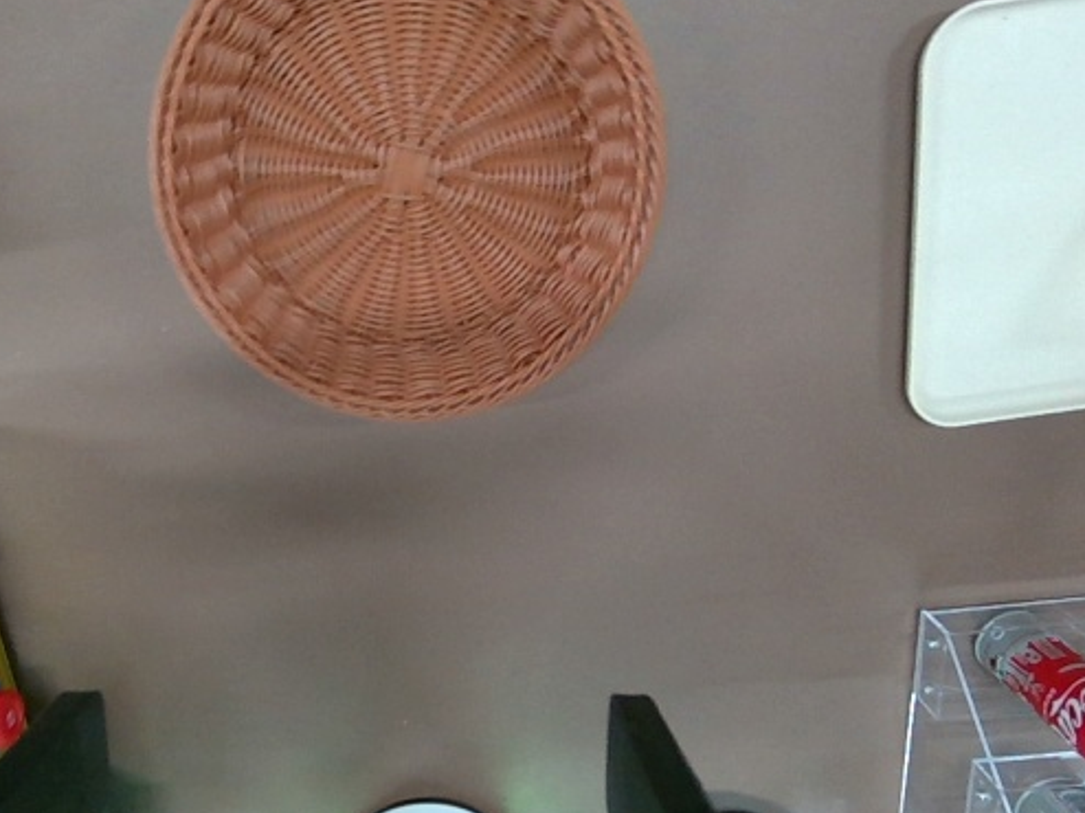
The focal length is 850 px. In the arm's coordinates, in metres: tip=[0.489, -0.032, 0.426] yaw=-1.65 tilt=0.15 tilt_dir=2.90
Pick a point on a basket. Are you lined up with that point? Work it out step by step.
Basket: pixel (411, 152)
Where the gripper would land: (420, 317)
Offset right in the picture: about -0.003 m
Offset up in the picture: about 0.102 m
Picture right, in the arm's axes = (cos(yaw), sin(yaw)) = (cos(-1.65), sin(-1.65)) = (-0.079, -0.997)
Picture up, in the arm's axes = (-sin(yaw), cos(yaw)) = (0.997, -0.079)
Move = offset right * picture right + offset up * picture up = -0.003 * (-0.079, -0.997) + 0.102 * (0.997, -0.079) = (0.102, -0.005) m
New position = tip + move = (0.489, -0.032) + (0.102, -0.005) = (0.591, -0.037) m
Length of the move = sqrt(0.102^2 + (-0.005)^2) = 0.102 m
Lined up (within 0.02 m)? 0.102 >= 0.02, so no
